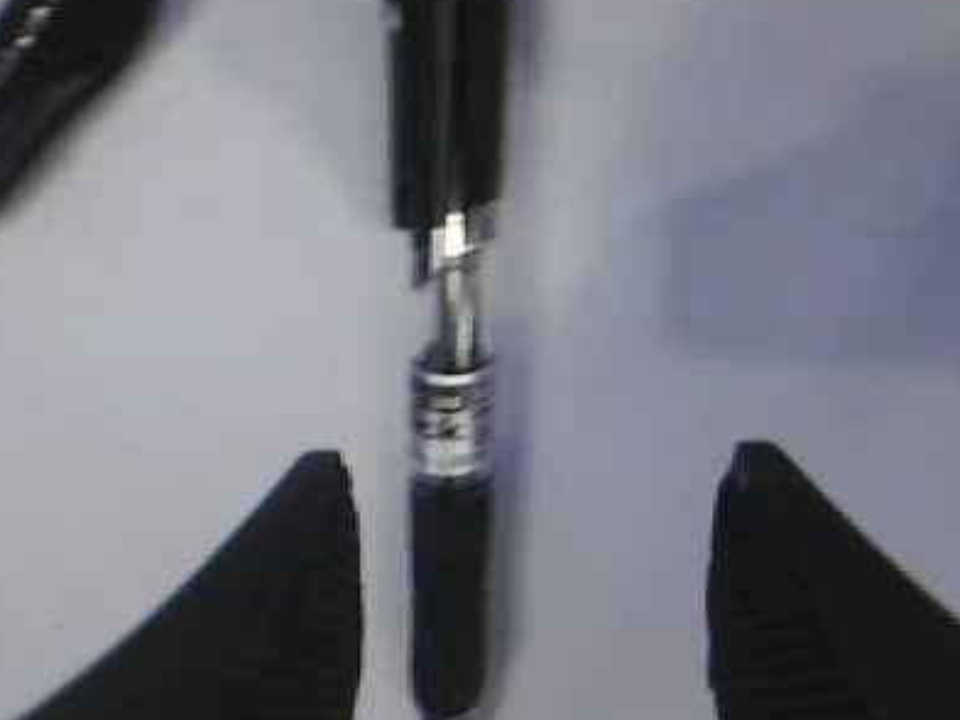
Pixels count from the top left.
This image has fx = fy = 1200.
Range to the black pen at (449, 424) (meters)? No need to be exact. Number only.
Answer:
0.16
